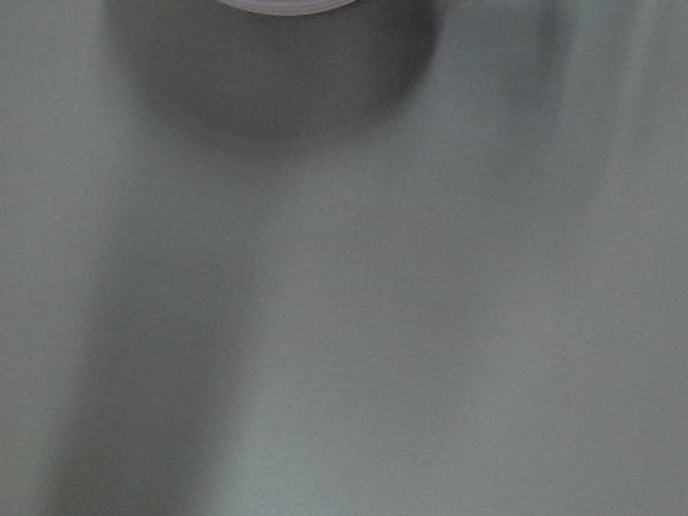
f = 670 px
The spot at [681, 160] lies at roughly 0.41 meters from the camera.
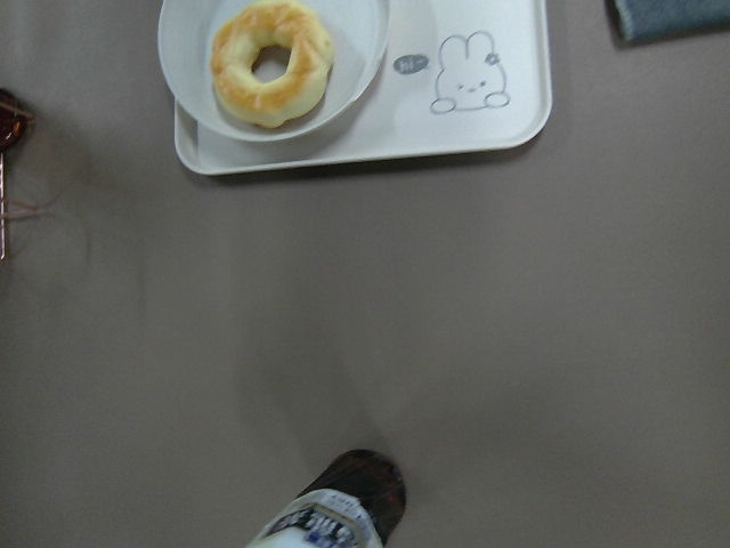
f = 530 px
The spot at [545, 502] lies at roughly 0.38 meters from the camera.
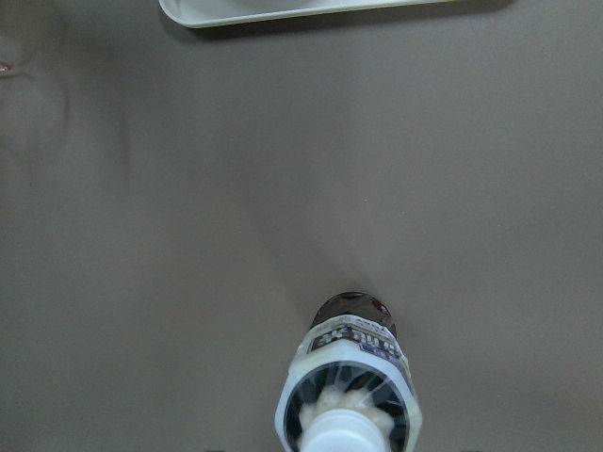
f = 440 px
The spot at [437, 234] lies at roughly 0.34 meters from the camera.
